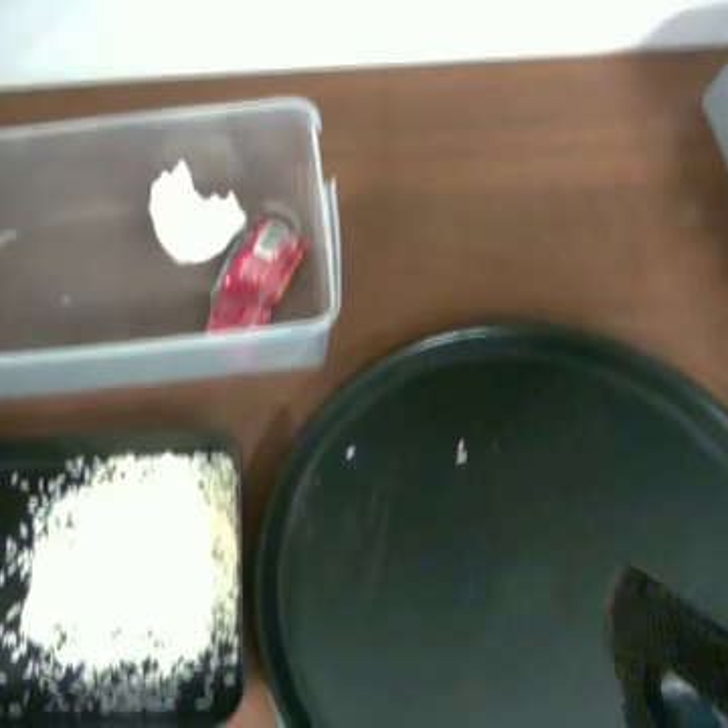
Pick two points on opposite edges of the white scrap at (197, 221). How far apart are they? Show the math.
Real size ~ 7.4 cm
Edges: (157, 180), (224, 248)
Size in the image = sqrt((224 - 157)**2 + (248 - 180)**2) = 95 px
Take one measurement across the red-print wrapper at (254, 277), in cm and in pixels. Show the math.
Real size ~ 4.9 cm
Edges: (228, 264), (282, 292)
Size in the image = sqrt((282 - 228)**2 + (292 - 264)**2) = 61 px
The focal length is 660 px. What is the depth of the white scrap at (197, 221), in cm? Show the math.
Depth = focal length * real size / size in the image = 660 * 7.4 / 95 = 51.4 cm
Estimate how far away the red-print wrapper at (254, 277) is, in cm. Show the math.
Depth = focal length * real size / size in the image = 660 * 4.9 / 61 = 53.0 cm
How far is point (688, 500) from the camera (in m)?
0.446
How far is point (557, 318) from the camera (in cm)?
50.8
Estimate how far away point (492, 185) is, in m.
0.558
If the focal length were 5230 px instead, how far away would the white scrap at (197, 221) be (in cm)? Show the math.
Depth = focal length * real size / size in the image = 5230 * 7.4 / 95 = 407.4 cm
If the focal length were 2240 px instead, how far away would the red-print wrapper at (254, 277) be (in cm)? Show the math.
Depth = focal length * real size / size in the image = 2240 * 4.9 / 61 = 179.9 cm
